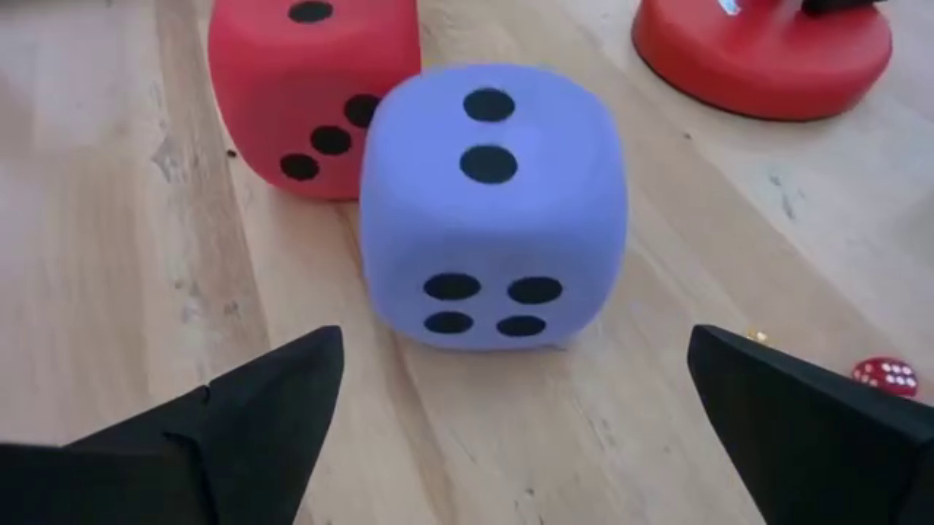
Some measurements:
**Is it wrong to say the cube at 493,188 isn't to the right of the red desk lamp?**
no

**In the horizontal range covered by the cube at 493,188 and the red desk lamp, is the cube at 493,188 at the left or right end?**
left

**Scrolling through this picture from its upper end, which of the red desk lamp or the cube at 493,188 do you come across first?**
the red desk lamp

